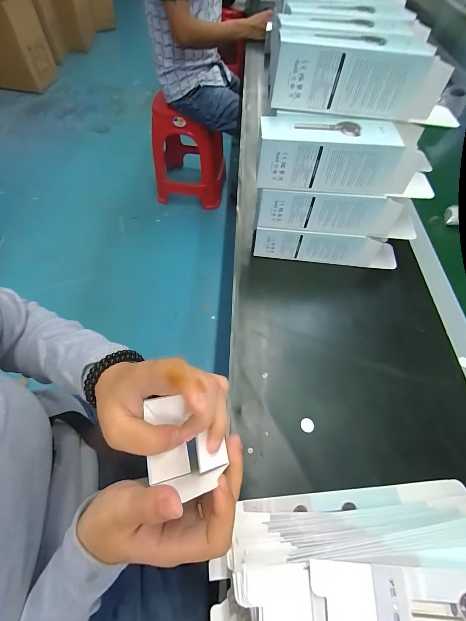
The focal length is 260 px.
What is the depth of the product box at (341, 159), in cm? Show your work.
Opposite edges: (258, 149), (425, 160)
Actual size ≈ 20.8 cm
Apparent size = sqrt((425 - 258)^2 + (160 - 149)^2) = 167 px
Depth = focal length * actual size / apparent size = 260 * 20.8 / 167 = 32.4 cm
